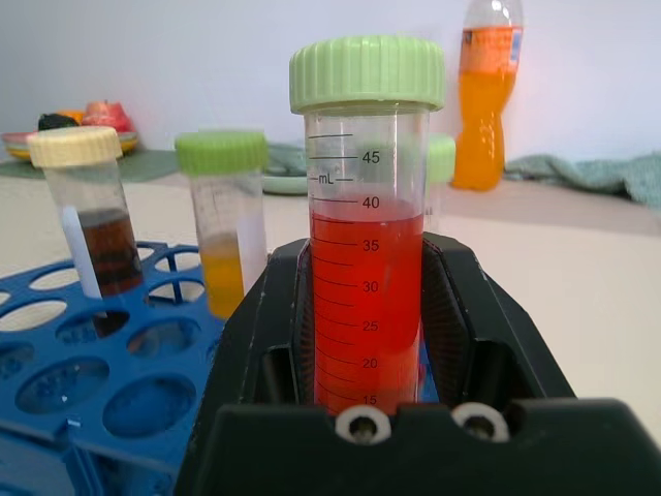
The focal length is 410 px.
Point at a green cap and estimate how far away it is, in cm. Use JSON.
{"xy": [386, 69], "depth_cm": 7.5}
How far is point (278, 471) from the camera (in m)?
0.051
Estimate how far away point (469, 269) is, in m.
0.082
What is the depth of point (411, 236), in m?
0.090
